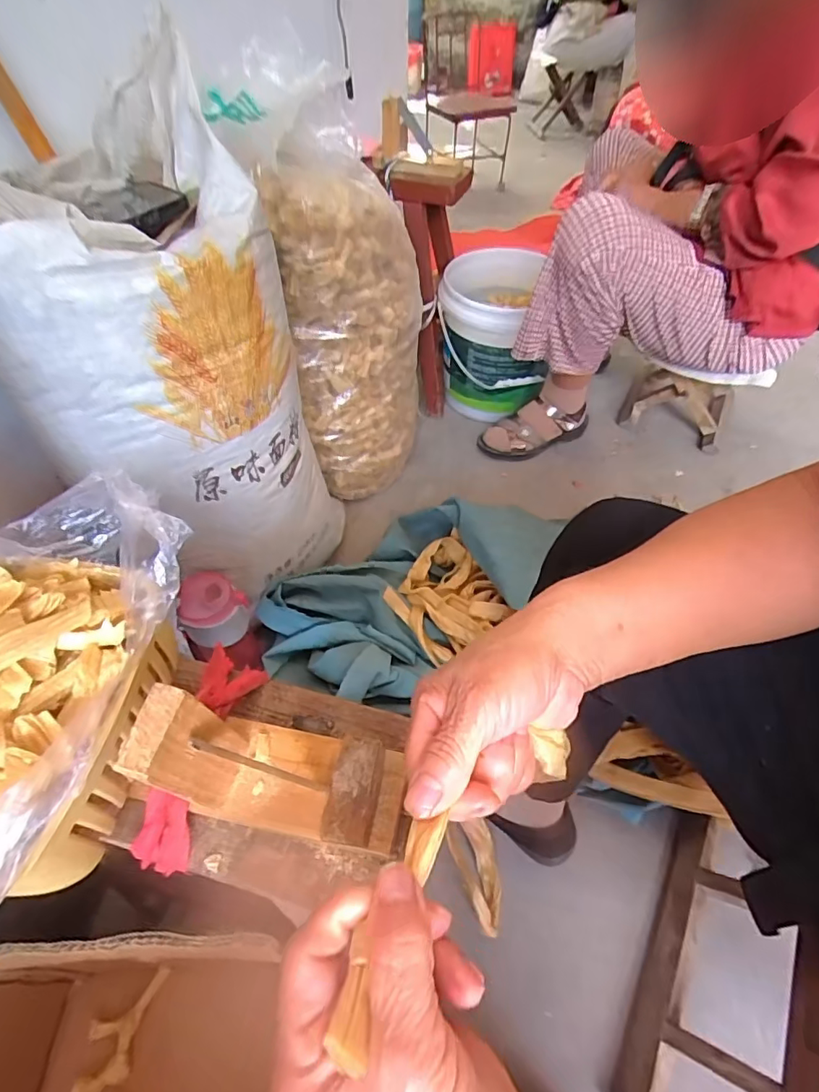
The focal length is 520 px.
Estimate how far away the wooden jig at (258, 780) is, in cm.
29.2
